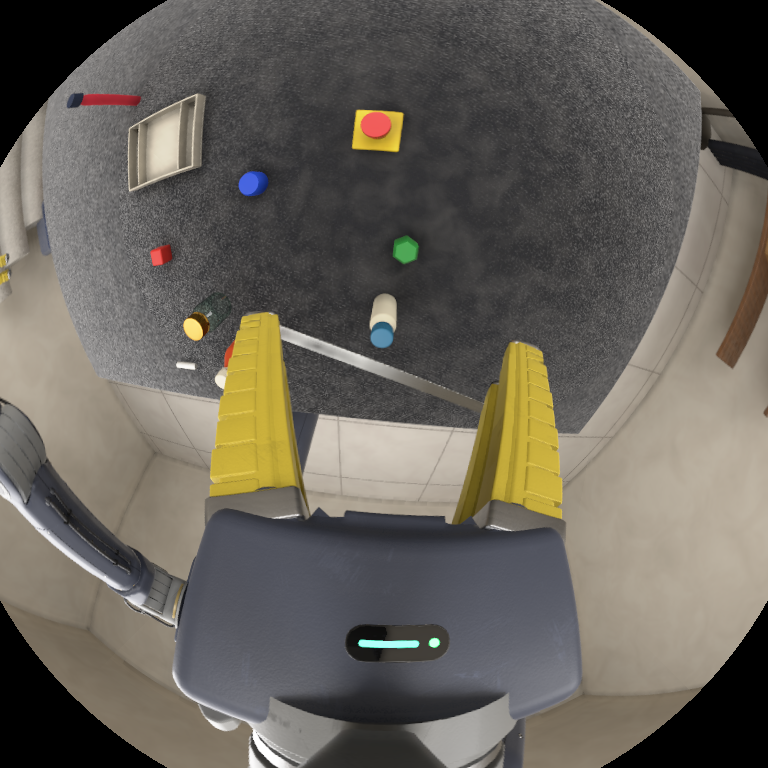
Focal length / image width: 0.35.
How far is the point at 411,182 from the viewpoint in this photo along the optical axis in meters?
0.301

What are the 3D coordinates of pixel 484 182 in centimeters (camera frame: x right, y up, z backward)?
(14.6, 29.3, -28.9)

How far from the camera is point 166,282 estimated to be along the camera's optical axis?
1.288ft

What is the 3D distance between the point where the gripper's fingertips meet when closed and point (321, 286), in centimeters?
32.5

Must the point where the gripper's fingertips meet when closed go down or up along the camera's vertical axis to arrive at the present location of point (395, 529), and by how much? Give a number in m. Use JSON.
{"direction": "down", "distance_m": 0.049}

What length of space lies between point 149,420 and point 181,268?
2.724m

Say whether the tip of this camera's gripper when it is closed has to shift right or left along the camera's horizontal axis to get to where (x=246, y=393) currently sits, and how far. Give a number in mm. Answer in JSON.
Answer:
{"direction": "left", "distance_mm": 50}

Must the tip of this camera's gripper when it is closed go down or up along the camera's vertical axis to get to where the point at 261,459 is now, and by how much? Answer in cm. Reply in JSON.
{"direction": "down", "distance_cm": 3.6}

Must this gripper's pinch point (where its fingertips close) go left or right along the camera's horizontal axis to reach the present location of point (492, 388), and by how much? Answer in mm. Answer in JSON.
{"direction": "right", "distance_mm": 59}

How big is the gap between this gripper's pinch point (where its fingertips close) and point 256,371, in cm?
7.7

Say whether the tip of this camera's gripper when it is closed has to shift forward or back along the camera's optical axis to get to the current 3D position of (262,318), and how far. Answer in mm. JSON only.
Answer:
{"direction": "back", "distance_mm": 26}

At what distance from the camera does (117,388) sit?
5.711 feet

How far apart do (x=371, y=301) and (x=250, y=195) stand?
0.267 metres

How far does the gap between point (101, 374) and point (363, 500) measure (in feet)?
8.089

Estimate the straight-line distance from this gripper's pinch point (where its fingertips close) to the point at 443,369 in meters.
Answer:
0.389

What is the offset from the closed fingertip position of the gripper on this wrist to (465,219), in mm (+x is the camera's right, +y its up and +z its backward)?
(117, 229, -186)

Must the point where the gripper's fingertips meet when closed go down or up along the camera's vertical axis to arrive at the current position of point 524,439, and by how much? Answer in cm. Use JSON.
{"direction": "down", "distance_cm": 3.5}

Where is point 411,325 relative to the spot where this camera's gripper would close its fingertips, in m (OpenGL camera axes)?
(0.044, 0.087, -0.312)

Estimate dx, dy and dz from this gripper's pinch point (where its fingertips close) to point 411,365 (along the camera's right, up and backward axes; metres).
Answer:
(0.049, 0.020, -0.370)

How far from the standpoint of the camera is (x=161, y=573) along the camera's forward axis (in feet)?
1.068
